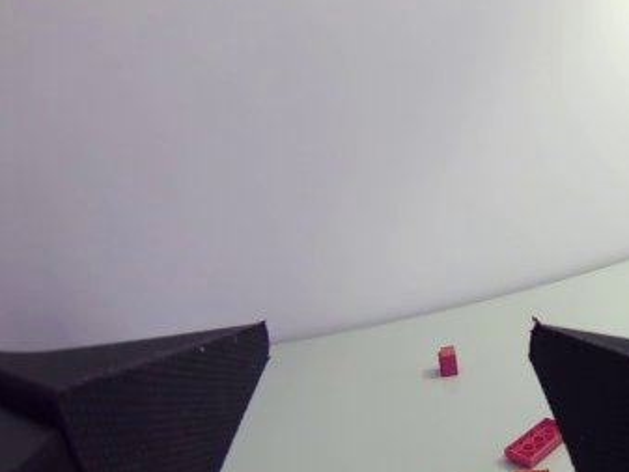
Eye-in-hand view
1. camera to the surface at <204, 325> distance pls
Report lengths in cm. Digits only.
80.9
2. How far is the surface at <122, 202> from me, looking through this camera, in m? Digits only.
0.784
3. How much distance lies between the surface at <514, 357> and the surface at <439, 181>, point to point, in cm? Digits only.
38.4
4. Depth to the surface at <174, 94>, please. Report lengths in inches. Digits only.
30.1
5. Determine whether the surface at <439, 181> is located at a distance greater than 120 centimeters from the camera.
No
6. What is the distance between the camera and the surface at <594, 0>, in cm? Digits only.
73.8
